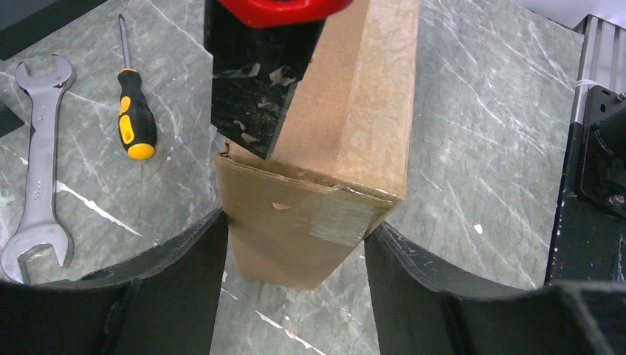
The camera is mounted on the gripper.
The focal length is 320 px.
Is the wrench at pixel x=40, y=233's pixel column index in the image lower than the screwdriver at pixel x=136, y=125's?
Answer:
Yes.
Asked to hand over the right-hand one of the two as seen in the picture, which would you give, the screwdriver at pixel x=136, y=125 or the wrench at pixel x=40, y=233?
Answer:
The screwdriver.
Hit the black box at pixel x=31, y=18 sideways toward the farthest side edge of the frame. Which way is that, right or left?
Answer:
Right.
